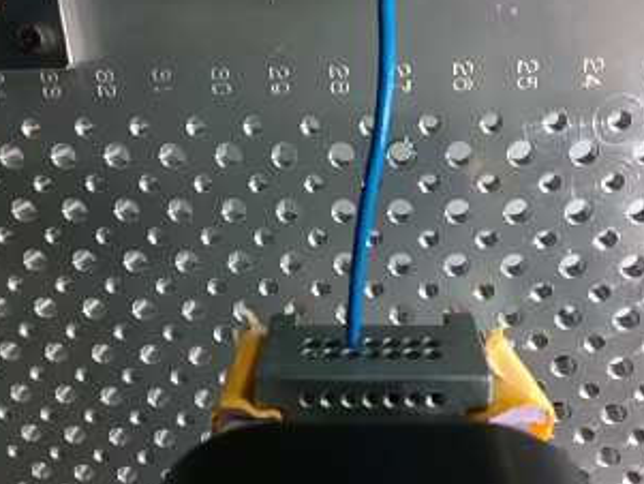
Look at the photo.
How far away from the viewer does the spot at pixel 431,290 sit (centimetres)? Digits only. 23.7
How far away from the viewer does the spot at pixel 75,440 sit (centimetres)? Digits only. 28.4
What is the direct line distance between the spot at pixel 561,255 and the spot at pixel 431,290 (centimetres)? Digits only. 4.8
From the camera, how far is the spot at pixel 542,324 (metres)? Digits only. 0.230
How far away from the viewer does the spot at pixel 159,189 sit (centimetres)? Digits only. 23.6
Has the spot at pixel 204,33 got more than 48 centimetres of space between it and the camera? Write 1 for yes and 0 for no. 0
